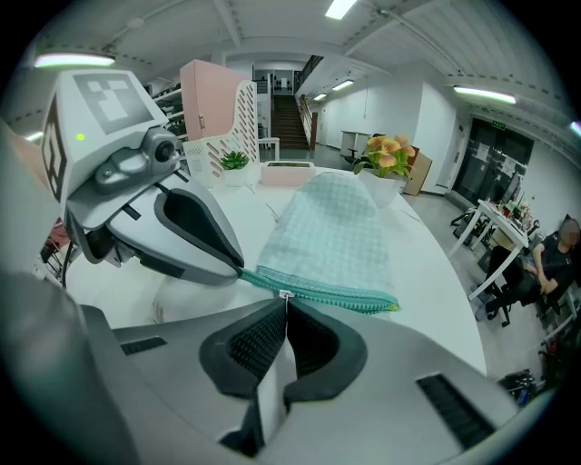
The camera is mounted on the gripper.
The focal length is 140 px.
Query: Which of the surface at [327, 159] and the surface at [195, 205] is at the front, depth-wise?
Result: the surface at [195, 205]
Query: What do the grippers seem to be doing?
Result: They seem to be working the zip on a pale green fabric item.
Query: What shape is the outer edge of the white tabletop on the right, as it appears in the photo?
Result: It appears as a smooth, rounded curve.
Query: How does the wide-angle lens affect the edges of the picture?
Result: Curved distortion and dark corners
